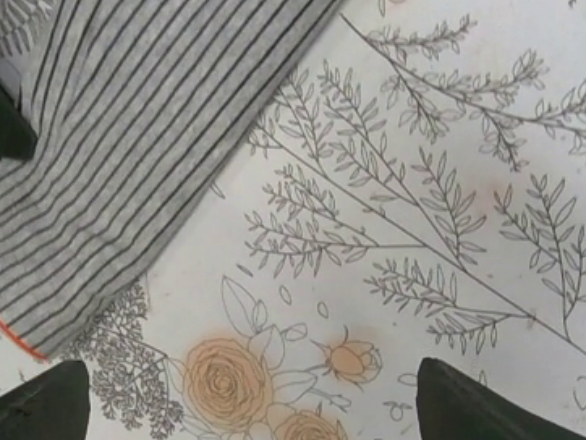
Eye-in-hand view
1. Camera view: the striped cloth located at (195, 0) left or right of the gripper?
left
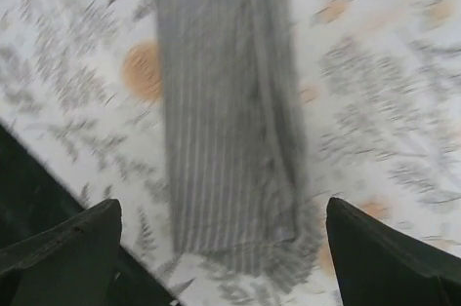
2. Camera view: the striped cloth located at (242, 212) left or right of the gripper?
right
